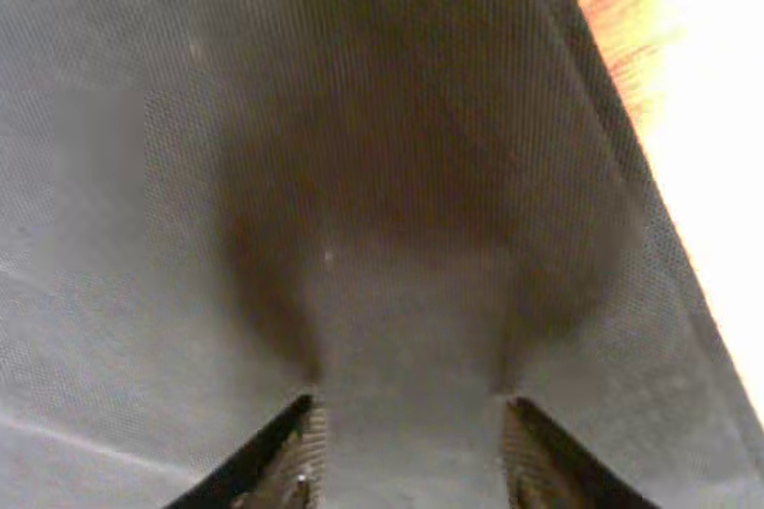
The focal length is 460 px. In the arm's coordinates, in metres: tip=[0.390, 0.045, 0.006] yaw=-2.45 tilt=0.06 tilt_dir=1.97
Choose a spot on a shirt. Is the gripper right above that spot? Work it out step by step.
Shirt: at (176, 212)
Going straight down, the gripper lands at: (412, 380)
Offset right in the picture ≈ -0.046 m
Offset up in the picture ≈ 0.040 m
Picture right, in the arm's axes = (cos(yaw), sin(yaw)) = (cos(-2.45), sin(-2.45)) = (-0.770, -0.638)
Picture up, in the arm's axes = (-sin(yaw), cos(yaw)) = (0.638, -0.770)
Move = offset right × picture right + offset up × picture up = -0.046 × (-0.770, -0.638) + 0.040 × (0.638, -0.770) = (0.061, -0.001) m
Goal = tip + move = (0.390, 0.045) + (0.061, -0.001) = (0.451, 0.044) m
Length of the move = √(0.061² + (-0.001)²) = 0.061 m
Lined up (within 0.02 m)? 0.061 ≥ 0.02, so no
